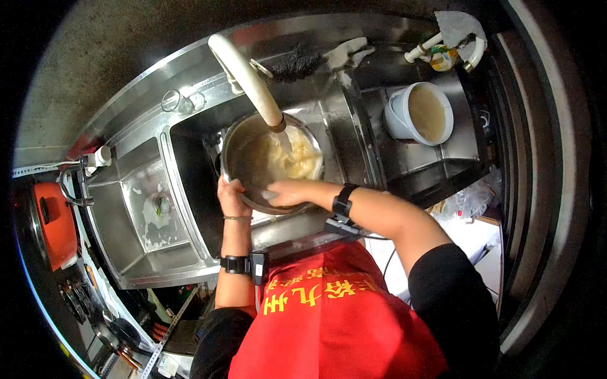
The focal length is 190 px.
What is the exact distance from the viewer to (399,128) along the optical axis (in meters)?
0.647

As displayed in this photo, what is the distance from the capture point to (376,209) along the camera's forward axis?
0.980 ft

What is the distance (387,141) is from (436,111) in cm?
26.0

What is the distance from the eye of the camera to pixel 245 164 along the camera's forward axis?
1.656 feet

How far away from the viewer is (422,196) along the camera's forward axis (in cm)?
54.3

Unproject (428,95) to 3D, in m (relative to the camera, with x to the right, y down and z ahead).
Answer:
(0.488, -0.361, 0.615)

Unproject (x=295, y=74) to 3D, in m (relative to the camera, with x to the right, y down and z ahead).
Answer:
(-0.032, -0.280, 0.440)

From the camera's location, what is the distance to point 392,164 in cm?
80.2

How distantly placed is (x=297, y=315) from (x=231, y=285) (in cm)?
16.5

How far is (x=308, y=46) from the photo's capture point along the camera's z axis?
1.366 ft

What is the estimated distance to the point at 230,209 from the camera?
35.2 centimetres

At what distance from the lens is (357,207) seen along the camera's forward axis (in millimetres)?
323

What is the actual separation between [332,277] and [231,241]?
0.662ft

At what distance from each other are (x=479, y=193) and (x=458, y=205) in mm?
244

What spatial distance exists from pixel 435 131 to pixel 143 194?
1.318 m

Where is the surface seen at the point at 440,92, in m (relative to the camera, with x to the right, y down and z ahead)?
(0.536, -0.373, 0.589)

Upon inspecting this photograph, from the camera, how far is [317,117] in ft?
2.396
